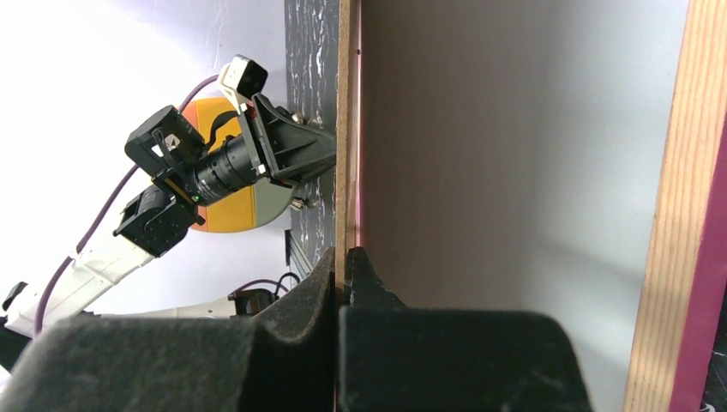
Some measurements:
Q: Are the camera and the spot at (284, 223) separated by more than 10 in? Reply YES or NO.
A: YES
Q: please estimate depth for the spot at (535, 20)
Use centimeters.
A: Somewhere near 18.4 cm.
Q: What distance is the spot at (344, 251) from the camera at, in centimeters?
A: Roughly 11.5 cm from the viewpoint.
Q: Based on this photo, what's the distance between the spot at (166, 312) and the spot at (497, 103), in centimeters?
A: Straight line: 74.5 cm.
